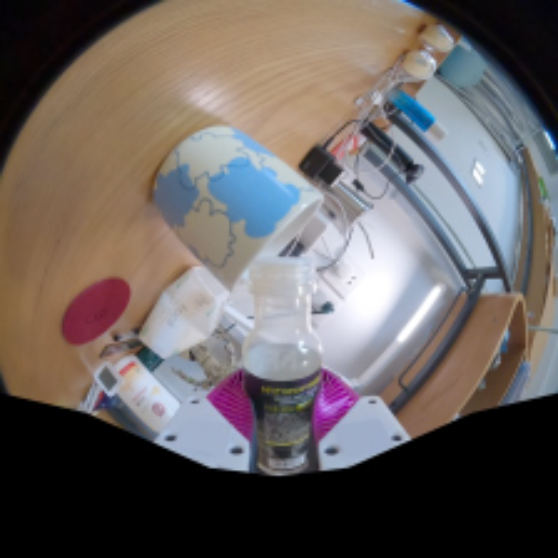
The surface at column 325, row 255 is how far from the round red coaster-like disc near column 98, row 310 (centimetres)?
45.0 cm.

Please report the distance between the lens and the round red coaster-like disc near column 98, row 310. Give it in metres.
0.135 m.

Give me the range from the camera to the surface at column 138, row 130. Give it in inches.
2.6 in.

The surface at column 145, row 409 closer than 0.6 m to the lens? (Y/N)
Y.

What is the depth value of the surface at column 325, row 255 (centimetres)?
49.4 cm.

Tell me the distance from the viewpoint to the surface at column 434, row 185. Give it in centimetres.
46.7 cm.

